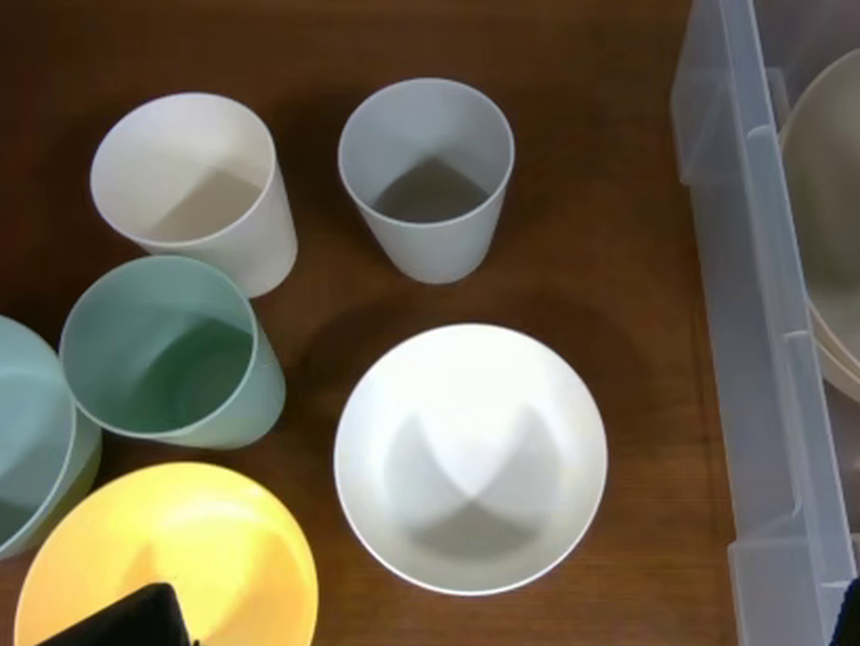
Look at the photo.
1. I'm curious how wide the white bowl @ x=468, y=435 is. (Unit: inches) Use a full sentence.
The breadth of the white bowl @ x=468, y=435 is about 4.8 in.
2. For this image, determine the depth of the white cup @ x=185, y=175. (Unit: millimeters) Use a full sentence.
The estimated depth of the white cup @ x=185, y=175 from the camera is 336 mm.
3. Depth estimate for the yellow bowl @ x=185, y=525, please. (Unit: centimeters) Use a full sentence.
Along the camera's viewing axis, the yellow bowl @ x=185, y=525 is 32.4 cm out.
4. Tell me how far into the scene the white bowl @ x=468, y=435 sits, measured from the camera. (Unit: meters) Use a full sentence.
The white bowl @ x=468, y=435 lies at roughly 0.348 m from the camera.
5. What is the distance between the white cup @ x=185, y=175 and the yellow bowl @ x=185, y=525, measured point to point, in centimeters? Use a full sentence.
The 3D distance between the white cup @ x=185, y=175 and the yellow bowl @ x=185, y=525 comes to 17.2 cm.
